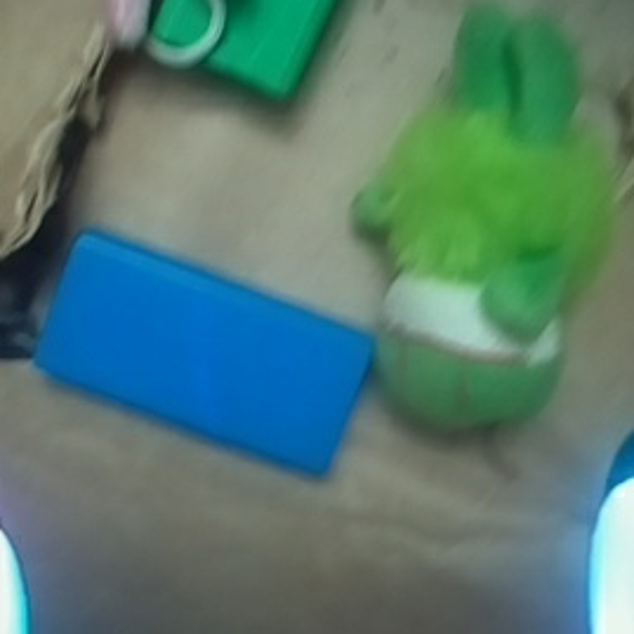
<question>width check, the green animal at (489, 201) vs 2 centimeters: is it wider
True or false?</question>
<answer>True.</answer>
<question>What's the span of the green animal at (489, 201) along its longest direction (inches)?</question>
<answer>2.9 inches.</answer>
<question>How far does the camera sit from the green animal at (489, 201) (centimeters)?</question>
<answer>13.3 centimeters.</answer>
